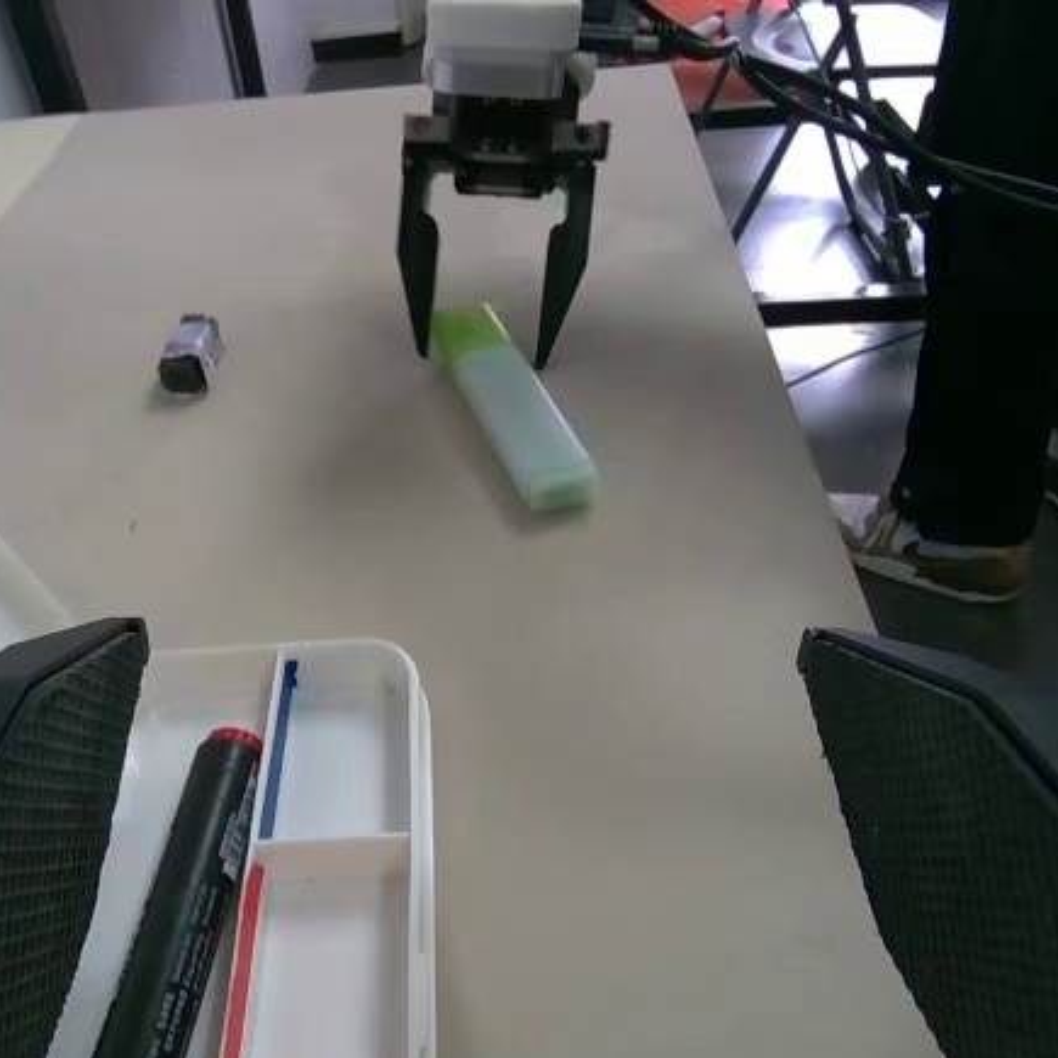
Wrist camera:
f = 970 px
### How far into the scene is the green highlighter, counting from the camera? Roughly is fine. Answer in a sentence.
The green highlighter appears at a camera distance of 32 centimeters.

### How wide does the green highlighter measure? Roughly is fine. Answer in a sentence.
To fit around the green highlighter, the fingers should spread 3 centimeters.

